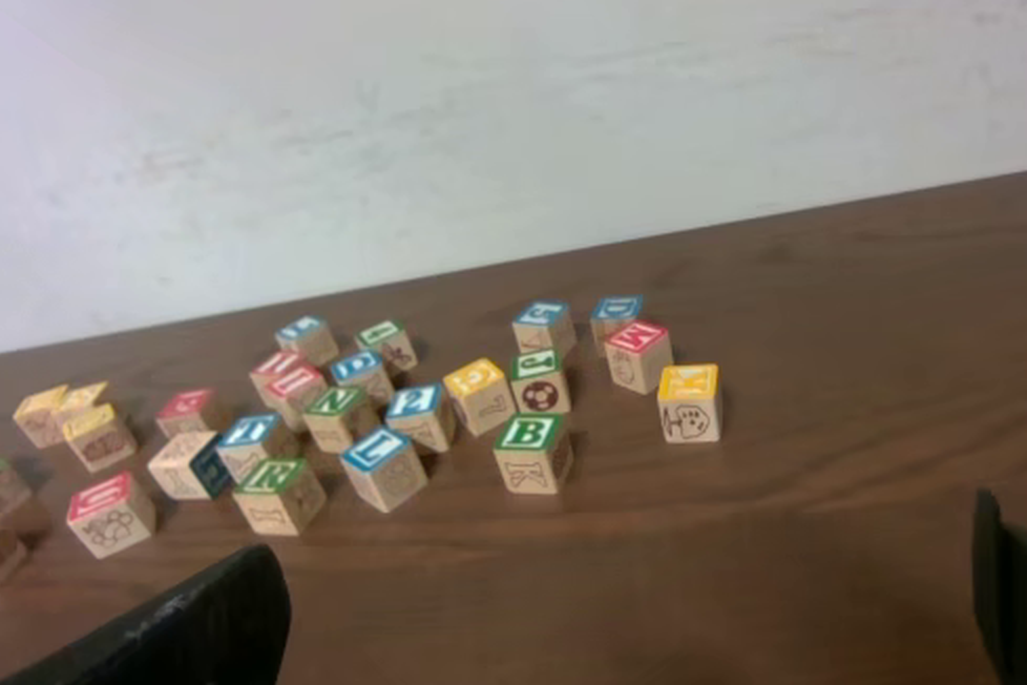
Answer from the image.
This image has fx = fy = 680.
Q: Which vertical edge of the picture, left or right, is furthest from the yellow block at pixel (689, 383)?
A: Left
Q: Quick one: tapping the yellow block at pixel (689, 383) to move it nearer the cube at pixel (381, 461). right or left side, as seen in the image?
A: Right
